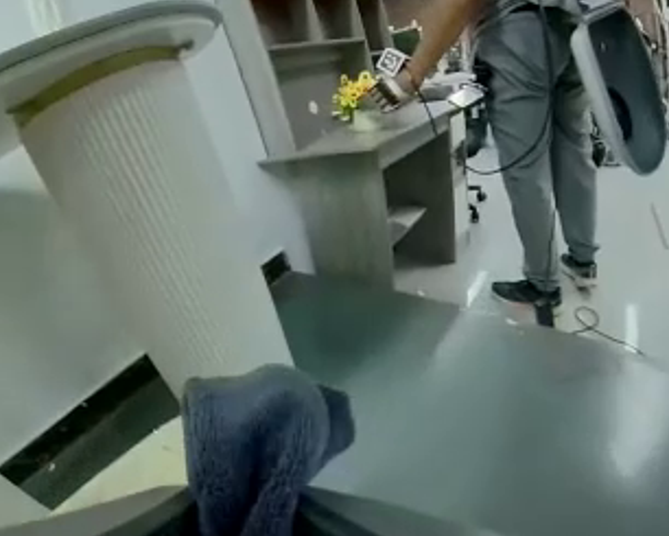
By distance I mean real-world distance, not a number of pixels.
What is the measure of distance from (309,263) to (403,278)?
53.2 cm

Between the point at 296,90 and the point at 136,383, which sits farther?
the point at 296,90

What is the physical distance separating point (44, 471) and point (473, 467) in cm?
109.9

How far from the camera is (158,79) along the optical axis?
1.264 feet

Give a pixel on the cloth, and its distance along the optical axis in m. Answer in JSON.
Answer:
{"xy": [243, 515], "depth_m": 0.080}

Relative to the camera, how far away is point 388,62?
37.76 inches

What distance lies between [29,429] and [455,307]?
4.158 ft

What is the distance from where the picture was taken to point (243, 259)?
55.3cm

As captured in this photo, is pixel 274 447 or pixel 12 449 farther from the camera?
pixel 12 449

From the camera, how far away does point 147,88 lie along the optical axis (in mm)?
374

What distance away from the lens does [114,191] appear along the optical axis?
38.1 centimetres

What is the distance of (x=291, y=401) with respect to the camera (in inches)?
3.68

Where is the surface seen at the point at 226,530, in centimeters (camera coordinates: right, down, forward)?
(-2.8, 7.9, 7.7)

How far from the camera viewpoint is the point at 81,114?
12.89 inches

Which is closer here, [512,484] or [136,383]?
[512,484]

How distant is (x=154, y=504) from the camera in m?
0.068

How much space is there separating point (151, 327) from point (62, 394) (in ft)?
1.762

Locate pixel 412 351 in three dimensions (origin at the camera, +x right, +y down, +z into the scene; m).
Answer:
(0.199, 0.202, 0.835)
